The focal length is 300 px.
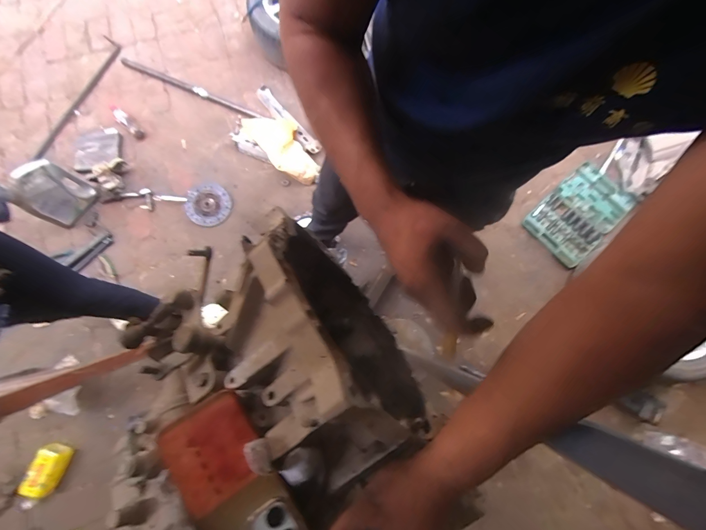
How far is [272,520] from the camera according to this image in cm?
26.7

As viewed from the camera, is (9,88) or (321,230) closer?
(321,230)

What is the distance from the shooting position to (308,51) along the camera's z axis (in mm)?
330

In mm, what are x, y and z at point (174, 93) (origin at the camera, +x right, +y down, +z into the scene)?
(-929, -887, 1577)

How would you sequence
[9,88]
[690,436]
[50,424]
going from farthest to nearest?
1. [9,88]
2. [690,436]
3. [50,424]

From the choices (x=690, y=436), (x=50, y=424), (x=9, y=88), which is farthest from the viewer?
(x=9, y=88)

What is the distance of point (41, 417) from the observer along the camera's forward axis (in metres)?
1.13

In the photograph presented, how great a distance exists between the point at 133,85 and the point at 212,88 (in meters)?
0.39

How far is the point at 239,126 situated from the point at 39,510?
66.62 inches

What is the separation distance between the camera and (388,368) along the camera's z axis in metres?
0.51

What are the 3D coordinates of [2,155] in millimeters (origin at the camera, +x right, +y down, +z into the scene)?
(-1538, -478, 1331)

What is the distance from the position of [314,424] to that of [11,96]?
2.15 m

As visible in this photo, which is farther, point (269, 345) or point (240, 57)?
point (240, 57)

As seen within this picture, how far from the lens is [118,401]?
3.813 feet

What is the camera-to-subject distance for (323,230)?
3.824 feet

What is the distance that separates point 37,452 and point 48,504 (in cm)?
18.5

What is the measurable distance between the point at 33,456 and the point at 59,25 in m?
2.12

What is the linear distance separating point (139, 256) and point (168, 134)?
0.62 metres

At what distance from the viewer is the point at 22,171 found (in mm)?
1073

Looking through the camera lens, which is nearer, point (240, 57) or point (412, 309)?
point (412, 309)

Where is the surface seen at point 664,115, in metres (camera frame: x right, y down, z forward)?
(0.207, -0.099, 0.201)

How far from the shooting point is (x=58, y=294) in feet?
2.64

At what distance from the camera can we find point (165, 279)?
1320mm
